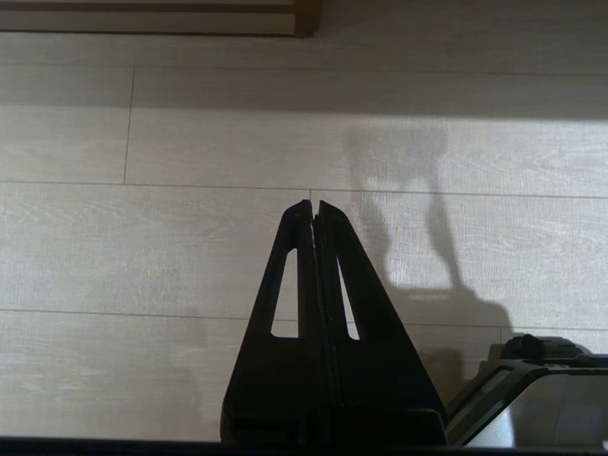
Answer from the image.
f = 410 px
does point x=440, y=30 sit further than 300 mm away from the lens
yes
What's the depth to point x=65, y=175? Use millimeters.
617
What's the depth of point x=64, y=33 in this frame? Use millimeters.
647
What's the distance to point x=438, y=242 from the camera position? Use millimeters.
630
Tell me how far into the scene point x=71, y=287 sits, measured from the camera. Use millimeters.
595
